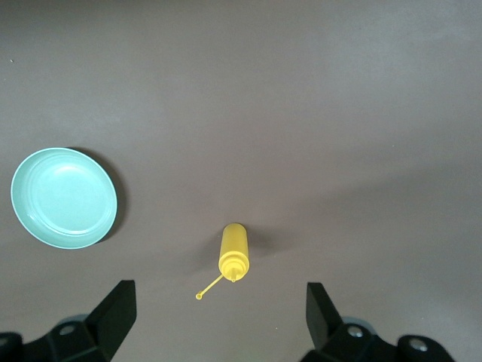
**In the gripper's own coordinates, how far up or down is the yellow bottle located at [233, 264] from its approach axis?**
9.5 cm down

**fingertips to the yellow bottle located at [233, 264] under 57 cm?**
yes

